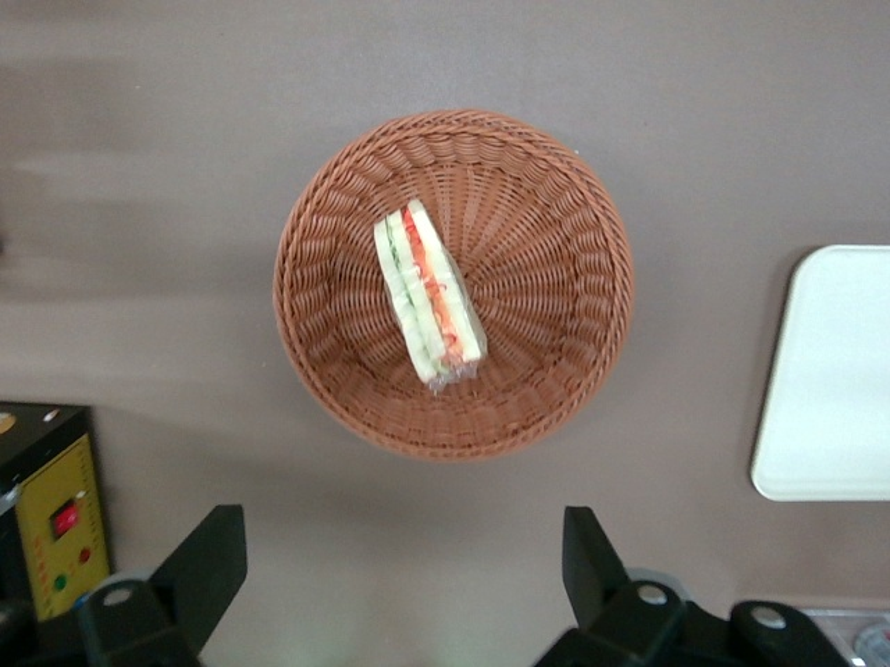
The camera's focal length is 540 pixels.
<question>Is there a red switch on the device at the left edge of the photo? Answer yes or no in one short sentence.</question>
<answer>Yes, there is a red switch on its yellow panel.</answer>
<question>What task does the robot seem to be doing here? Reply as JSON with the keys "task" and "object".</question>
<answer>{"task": "picking up or placing food in a basket", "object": "sandwich"}</answer>
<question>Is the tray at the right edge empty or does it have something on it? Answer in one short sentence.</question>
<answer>The part of the tray in view is empty.</answer>
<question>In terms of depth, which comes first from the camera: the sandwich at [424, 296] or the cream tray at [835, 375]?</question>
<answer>The sandwich.</answer>
